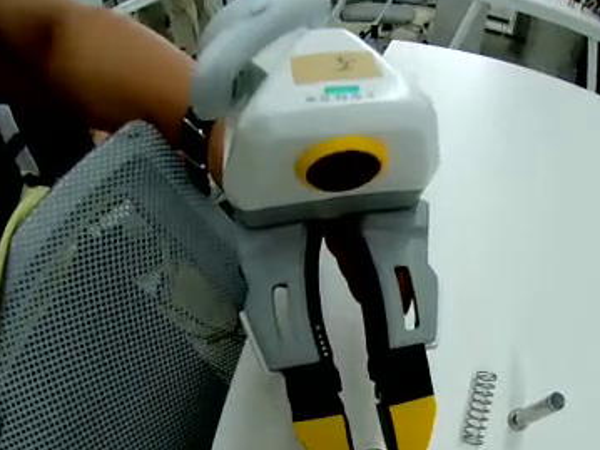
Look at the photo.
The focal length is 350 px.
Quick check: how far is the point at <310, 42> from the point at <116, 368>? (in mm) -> 209 mm
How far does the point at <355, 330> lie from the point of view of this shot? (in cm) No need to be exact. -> 25 cm
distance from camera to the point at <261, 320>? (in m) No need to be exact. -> 0.14 m
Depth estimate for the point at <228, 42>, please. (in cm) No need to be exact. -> 10 cm
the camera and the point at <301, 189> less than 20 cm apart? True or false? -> true
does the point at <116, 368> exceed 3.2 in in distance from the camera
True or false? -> true
